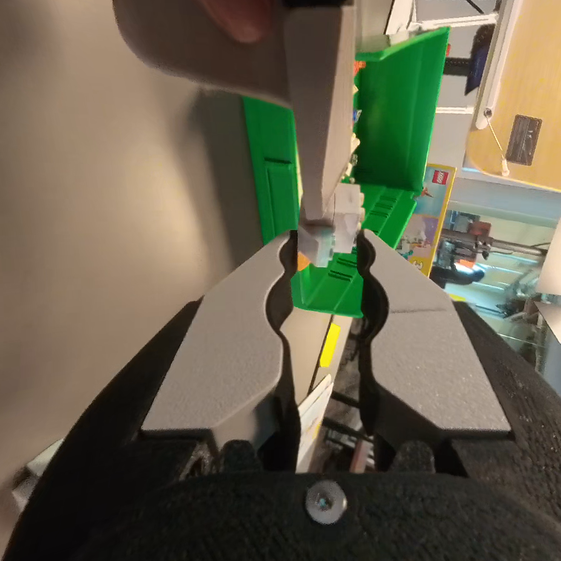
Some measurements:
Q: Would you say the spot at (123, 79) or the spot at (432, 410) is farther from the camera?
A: The spot at (123, 79)
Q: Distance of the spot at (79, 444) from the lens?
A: 6.9 cm
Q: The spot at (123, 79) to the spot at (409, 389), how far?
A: 18.8 cm
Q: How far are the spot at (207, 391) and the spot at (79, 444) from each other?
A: 2.3 cm
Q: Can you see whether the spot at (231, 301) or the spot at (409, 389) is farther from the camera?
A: The spot at (231, 301)
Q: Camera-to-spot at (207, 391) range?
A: 7.5 cm
